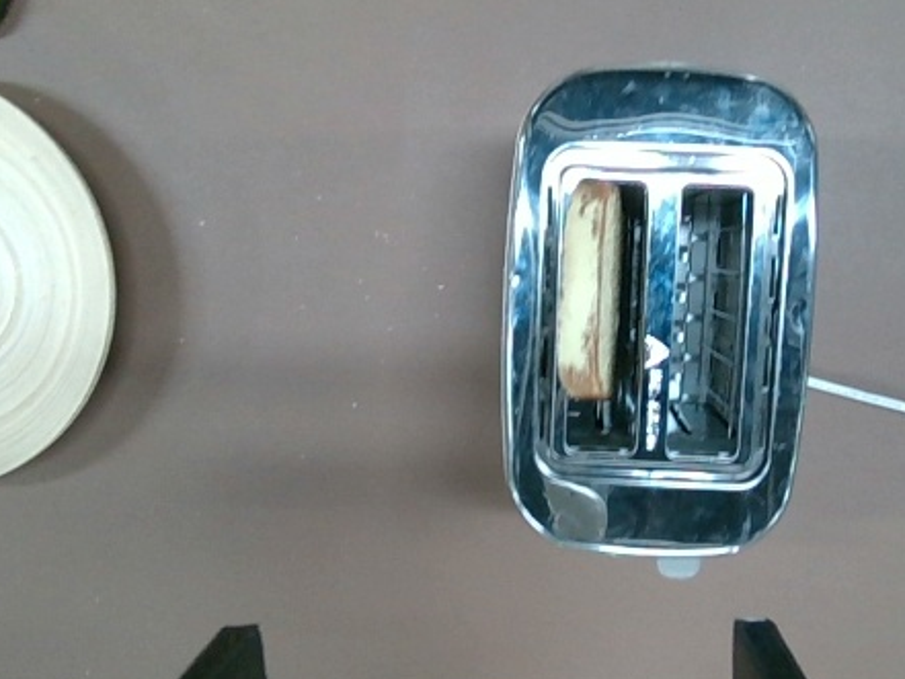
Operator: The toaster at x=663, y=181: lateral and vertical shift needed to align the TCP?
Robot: Right by 6.7cm; up by 11.4cm
